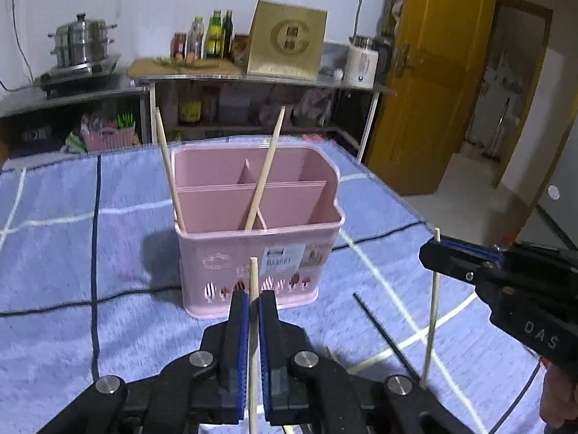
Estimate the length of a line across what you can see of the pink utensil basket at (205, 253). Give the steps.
True span ≈ 14.0 cm
Opposite edges: (177, 232), (342, 223)
Span in pixels = √((342 − 177)² + (232 − 223)²) = 165 px
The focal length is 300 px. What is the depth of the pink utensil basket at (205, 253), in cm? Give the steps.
Depth = focal length × true span / span in pixels = 300 × 14.0 / 165 = 25.5 cm
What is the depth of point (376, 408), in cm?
6.2
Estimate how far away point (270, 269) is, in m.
0.27
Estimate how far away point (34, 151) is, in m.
1.03
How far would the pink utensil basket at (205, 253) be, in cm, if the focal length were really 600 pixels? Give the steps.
Depth = focal length × true span / span in pixels = 600 × 14.0 / 165 = 50.9 cm
